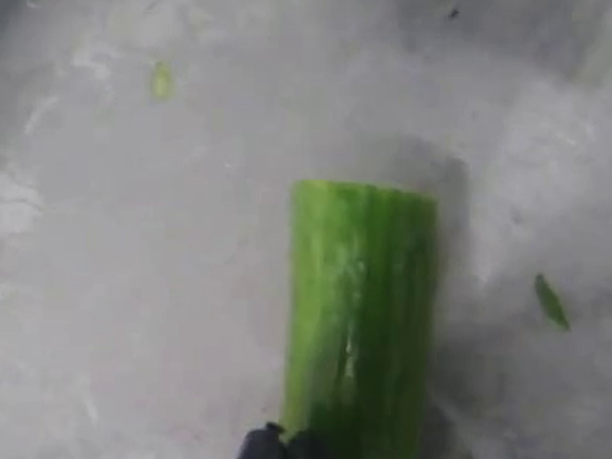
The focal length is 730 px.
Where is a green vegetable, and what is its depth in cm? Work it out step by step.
Pixel: (549, 299)
Edges: (539, 274), (560, 327)
Span in pixels = sqrt((560 - 539)^2 + (327 - 274)^2) = 57 px
True span: about 1.1 cm
Distance from the camera = focal length * true span / span in pixels = 730 * 1.1 / 57 = 14.1 cm
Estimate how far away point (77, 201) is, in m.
0.178
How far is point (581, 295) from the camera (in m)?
0.148
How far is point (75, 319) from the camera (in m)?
0.176
